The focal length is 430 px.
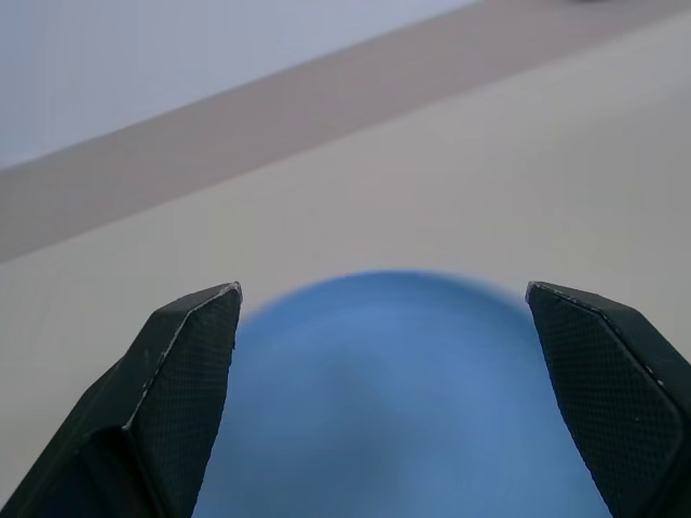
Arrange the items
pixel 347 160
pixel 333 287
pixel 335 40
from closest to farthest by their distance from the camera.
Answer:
pixel 333 287 < pixel 347 160 < pixel 335 40

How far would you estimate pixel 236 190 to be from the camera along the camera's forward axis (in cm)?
33.8

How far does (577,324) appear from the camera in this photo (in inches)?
3.16

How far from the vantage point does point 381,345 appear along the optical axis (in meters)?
0.20

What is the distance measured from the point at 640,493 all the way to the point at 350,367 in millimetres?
141

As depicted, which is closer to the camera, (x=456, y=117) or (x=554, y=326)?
(x=554, y=326)

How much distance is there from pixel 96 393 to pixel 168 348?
11 millimetres

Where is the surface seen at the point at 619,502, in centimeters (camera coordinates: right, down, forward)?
(4.5, 4.0, 6.9)

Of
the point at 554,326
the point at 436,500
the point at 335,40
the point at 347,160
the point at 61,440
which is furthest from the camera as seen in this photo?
the point at 335,40

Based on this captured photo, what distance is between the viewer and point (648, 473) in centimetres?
6.3

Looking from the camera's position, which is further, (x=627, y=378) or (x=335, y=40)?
(x=335, y=40)

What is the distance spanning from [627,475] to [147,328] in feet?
0.27

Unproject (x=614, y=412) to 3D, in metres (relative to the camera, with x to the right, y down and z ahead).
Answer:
(0.045, 0.025, 0.070)

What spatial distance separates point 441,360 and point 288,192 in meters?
0.18

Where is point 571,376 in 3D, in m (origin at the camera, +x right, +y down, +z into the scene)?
(0.045, 0.023, 0.084)

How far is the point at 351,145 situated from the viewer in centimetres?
34.7

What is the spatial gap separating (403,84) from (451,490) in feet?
1.17

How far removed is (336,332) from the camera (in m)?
0.21

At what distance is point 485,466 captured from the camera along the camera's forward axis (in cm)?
15.4

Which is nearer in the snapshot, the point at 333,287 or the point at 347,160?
the point at 333,287

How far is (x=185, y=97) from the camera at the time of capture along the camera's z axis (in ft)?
1.60

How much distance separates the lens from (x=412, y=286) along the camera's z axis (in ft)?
0.71

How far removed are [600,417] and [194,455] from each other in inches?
2.78
